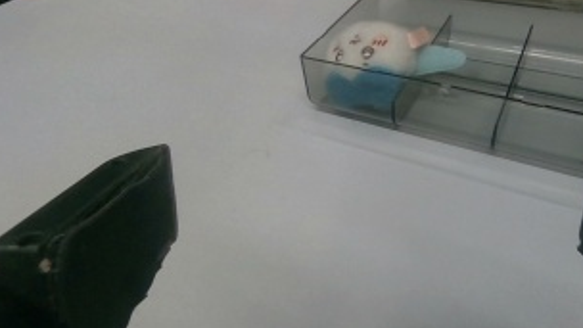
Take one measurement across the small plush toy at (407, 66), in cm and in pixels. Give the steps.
True size ≈ 7.4 cm
Endpoints: (346, 66), (459, 66)
Size in the image = 459 − 346 = 113 px
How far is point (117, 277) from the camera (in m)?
0.066
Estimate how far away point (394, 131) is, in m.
0.266
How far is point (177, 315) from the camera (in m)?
0.187
